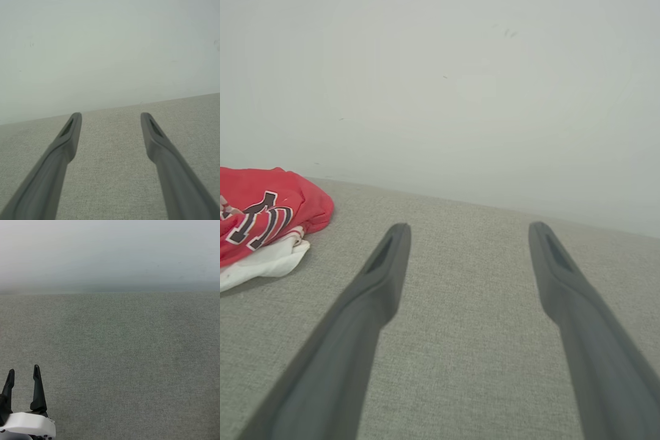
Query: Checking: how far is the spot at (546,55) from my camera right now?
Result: 0.520 m
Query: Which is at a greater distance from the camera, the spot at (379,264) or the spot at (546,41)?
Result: The spot at (546,41)
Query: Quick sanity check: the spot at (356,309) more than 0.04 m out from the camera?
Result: Yes
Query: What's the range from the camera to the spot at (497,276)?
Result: 0.321 m
